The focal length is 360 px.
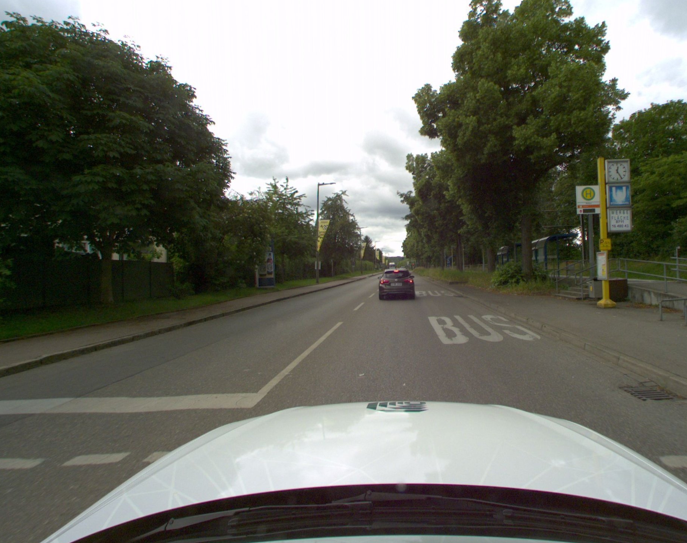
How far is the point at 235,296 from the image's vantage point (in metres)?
21.0

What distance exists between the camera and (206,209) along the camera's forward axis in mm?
18978

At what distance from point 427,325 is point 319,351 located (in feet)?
11.7

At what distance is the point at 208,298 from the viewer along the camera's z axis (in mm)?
20157

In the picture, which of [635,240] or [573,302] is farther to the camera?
[635,240]

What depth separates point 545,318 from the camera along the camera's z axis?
885 centimetres

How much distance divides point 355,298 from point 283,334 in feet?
32.2

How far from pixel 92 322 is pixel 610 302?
16.0 m

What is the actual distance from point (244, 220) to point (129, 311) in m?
9.46

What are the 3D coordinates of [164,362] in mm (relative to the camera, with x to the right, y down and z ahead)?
(-3208, 1639, 7150)

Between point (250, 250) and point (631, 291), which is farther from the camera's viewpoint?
point (250, 250)

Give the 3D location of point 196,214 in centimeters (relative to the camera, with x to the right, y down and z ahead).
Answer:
(-523, -204, 1392)

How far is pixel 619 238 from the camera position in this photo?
32.4m

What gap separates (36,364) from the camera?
24.6ft

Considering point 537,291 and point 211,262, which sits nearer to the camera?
point 537,291

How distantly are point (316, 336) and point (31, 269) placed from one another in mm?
11884

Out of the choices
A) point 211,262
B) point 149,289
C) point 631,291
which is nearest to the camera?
point 631,291

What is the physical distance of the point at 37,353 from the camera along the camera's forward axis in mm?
7982

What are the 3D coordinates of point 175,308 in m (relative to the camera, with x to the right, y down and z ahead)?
(-6.70, 1.48, 15.84)

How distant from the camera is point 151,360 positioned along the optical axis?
733 cm

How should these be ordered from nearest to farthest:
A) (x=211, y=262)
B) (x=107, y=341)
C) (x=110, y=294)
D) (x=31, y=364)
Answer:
1. (x=31, y=364)
2. (x=107, y=341)
3. (x=110, y=294)
4. (x=211, y=262)

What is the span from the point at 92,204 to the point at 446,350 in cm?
1143

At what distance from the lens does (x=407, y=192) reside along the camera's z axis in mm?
30883
